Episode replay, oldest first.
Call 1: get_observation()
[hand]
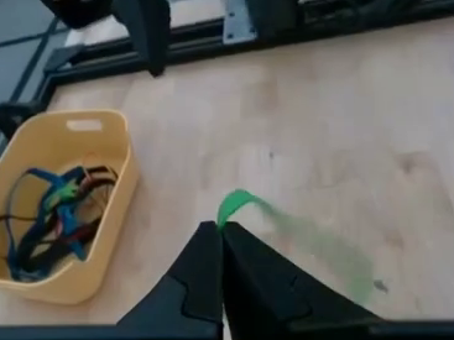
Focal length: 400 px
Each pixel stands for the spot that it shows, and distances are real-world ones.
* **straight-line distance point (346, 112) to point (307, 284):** 40.7 cm
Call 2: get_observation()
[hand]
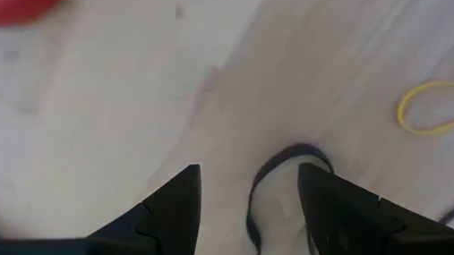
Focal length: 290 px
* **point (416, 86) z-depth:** 14.8 cm
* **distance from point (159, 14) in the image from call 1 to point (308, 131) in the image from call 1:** 30.7 cm
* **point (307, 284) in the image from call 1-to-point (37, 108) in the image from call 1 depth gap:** 47.2 cm
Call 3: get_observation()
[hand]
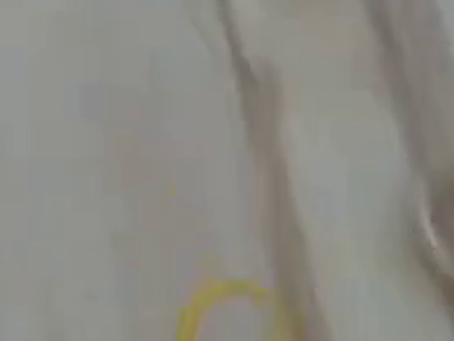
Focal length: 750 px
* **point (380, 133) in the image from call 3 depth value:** 23.8 cm
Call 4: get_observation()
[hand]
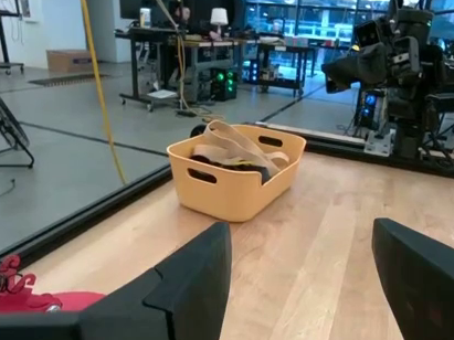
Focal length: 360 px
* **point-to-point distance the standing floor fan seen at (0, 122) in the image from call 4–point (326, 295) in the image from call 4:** 292.9 cm
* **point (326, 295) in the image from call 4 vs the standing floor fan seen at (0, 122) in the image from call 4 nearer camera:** point (326, 295) in the image from call 4
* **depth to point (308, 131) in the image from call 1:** 44.6 cm
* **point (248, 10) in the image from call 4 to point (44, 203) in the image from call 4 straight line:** 377.4 cm
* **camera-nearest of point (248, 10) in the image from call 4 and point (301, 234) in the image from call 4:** point (301, 234) in the image from call 4
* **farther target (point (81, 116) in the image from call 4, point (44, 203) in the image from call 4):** point (81, 116) in the image from call 4
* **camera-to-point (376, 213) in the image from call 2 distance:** 6.7 cm
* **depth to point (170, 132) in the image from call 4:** 374.1 cm
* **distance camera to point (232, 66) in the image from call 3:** 23.8 cm
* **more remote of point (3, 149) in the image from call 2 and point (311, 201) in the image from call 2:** point (3, 149) in the image from call 2
